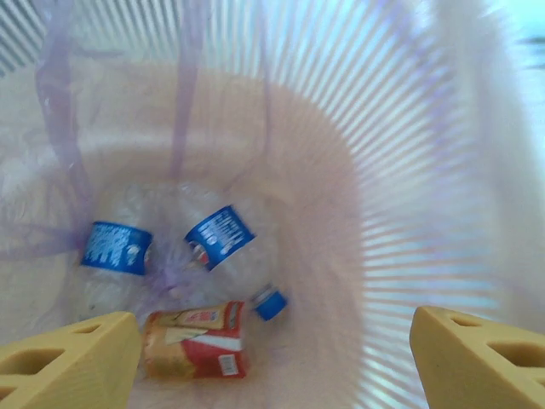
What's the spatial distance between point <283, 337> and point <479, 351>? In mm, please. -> Roughly 245 millimetres
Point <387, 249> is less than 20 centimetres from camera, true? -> Yes
